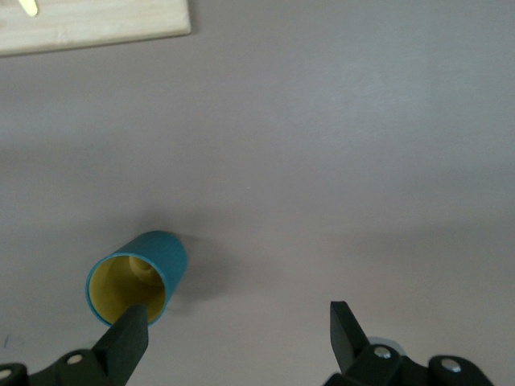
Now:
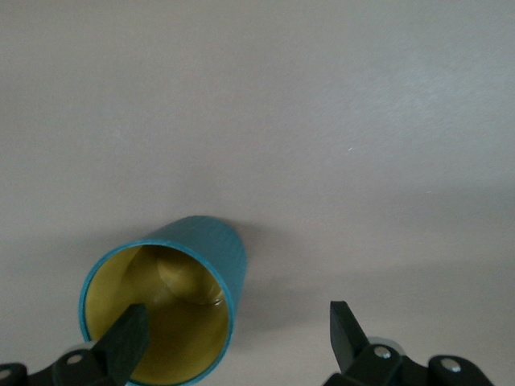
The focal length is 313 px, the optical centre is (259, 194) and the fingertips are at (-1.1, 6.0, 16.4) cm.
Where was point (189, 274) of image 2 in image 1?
[148, 268]
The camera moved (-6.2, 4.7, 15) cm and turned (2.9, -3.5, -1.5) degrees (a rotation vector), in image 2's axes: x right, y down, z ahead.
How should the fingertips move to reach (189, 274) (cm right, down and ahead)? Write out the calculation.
In image 1: (148, 268)
Lens distortion: small
Without the rotation = (148, 268) rotated by (-2.9, 3.5, 1.5) degrees = (166, 281)
Parallax in x = 166 - 189 = -23 px
Pixels from centre = 166 - 259 = -93 px
Depth = (focal length * move right - pixels from centre * move ahead) / parallax = (313 * (-6.2) - (-93) * 15) / (-23) = (-1940.6 - (-1395)) / (-23) = -545.6 / (-23) = 23.7 cm
Right of the camera = (x - centre x) * depth / focal length = (189 - 259) * 23.7 / 313 = -5.3 cm
Down from the camera = (y - centre y) * depth / focal length = (274 - 194) * 23.7 / 313 = 6.1 cm
From the fingertips = (right, down, depth) - fingertips = (-5.3, 6.1, 23.7) - (-1.1, 6.0, 16.4) = (-4.2, 0.1, 7.3) cm
If I closed now, would that point be between the fingertips? no
